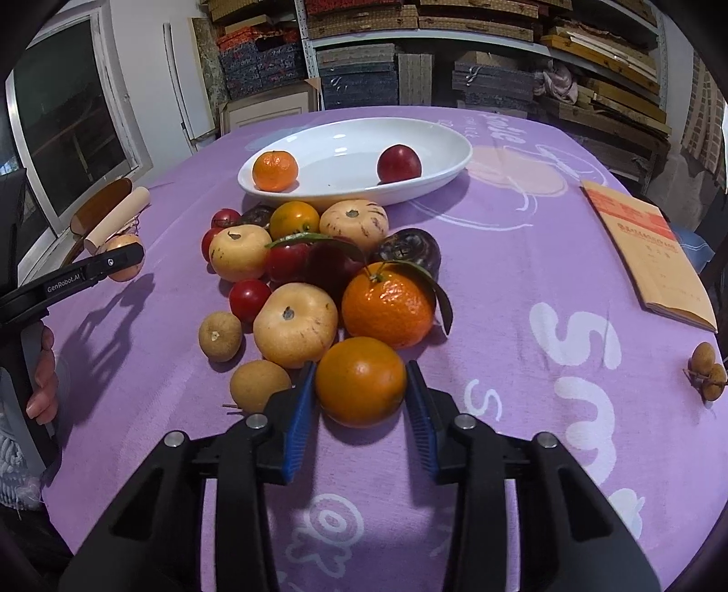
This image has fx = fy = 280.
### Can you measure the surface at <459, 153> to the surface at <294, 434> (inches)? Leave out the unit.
11.6

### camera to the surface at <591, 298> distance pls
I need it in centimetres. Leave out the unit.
14.8

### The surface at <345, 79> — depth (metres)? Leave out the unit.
1.083

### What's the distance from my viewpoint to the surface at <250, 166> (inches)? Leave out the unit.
11.2

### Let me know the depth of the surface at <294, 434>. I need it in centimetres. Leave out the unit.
7.7

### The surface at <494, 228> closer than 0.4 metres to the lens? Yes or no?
yes

